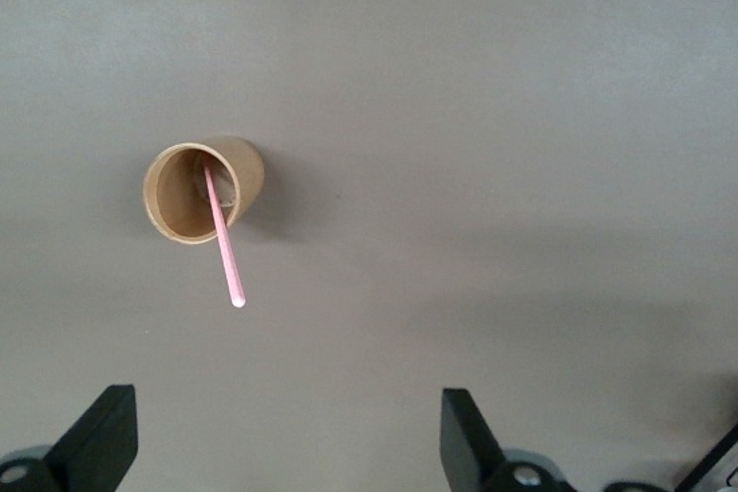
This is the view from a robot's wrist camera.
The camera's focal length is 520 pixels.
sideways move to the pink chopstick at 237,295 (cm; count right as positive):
-5.2
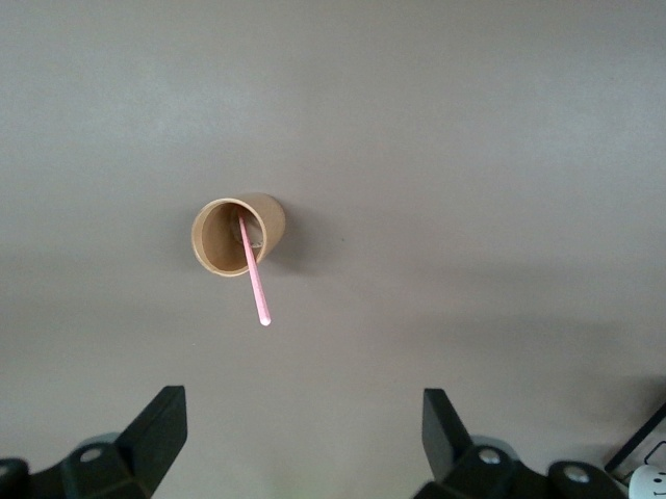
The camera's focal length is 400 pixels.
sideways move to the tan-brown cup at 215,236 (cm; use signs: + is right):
-12.4
